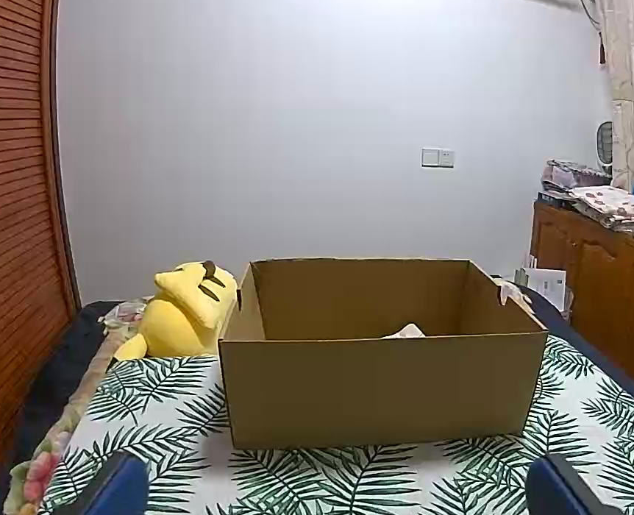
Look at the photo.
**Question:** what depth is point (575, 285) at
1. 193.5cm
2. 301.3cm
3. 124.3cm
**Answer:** 1.

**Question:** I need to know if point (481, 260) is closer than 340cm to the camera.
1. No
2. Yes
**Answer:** 2.

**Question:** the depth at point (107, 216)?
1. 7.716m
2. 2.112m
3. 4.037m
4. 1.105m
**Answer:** 2.

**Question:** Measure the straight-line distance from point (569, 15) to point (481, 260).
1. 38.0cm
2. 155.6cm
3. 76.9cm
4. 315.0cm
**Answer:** 2.

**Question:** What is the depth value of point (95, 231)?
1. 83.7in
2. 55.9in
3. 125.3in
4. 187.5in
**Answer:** 1.

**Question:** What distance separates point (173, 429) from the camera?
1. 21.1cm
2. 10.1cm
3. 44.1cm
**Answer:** 3.

